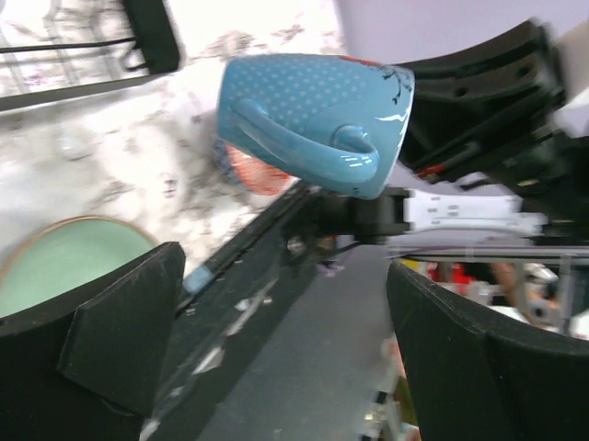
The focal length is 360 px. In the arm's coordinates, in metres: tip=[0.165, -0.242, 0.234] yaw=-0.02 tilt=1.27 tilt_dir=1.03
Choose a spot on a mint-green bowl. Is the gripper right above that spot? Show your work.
Mint-green bowl: at (78, 250)
Going straight down, the gripper lands at: (48, 266)
Offset right in the picture ≈ 0.013 m
Offset up in the picture ≈ 0.012 m
Picture right, in the arm's axes = (cos(yaw), sin(yaw)) = (cos(-0.02), sin(-0.02)) = (1.000, -0.020)
Picture up, in the arm's axes = (-sin(yaw), cos(yaw)) = (0.020, 1.000)
Move = offset right × picture right + offset up × picture up = 0.013 × (1.000, -0.020) + 0.012 × (0.020, 1.000) = (0.013, 0.012) m
New position = tip + move = (0.165, -0.242) + (0.013, 0.012) = (0.178, -0.230) m
Distance to move = √(0.013² + 0.012²) = 0.018 m
Lined up (within 0.02 m)? 0.018 < 0.02, so yes
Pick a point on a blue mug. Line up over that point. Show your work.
Blue mug: at (324, 118)
Going straight down, the gripper lands at: (48, 266)
Offset right in the picture ≈ 0.036 m
Offset up in the picture ≈ 0.077 m
Picture right, in the arm's axes = (cos(yaw), sin(yaw)) = (cos(-0.02), sin(-0.02)) = (1.000, -0.020)
Picture up, in the arm's axes = (-sin(yaw), cos(yaw)) = (0.020, 1.000)
Move = offset right × picture right + offset up × picture up = 0.036 × (1.000, -0.020) + 0.077 × (0.020, 1.000) = (0.038, 0.076) m
New position = tip + move = (0.165, -0.242) + (0.038, 0.076) = (0.203, -0.166) m
Distance to move = √(0.038² + 0.076²) = 0.085 m
Lined up before the move (within 0.02 m)? 0.085 ≥ 0.02, so no
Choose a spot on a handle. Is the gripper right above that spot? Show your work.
Handle: at (336, 164)
Going straight down, the gripper lands at: (48, 266)
Offset right in the picture ≈ 0.027 m
Offset up in the picture ≈ 0.049 m
Picture right, in the arm's axes = (cos(yaw), sin(yaw)) = (cos(-0.02), sin(-0.02)) = (1.000, -0.020)
Picture up, in the arm's axes = (-sin(yaw), cos(yaw)) = (0.020, 1.000)
Move = offset right × picture right + offset up × picture up = 0.027 × (1.000, -0.020) + 0.049 × (0.020, 1.000) = (0.028, 0.048) m
New position = tip + move = (0.165, -0.242) + (0.028, 0.048) = (0.193, -0.194) m
Distance to move = √(0.028² + 0.048²) = 0.056 m
Lined up (within 0.02 m)? 0.056 ≥ 0.02, so no
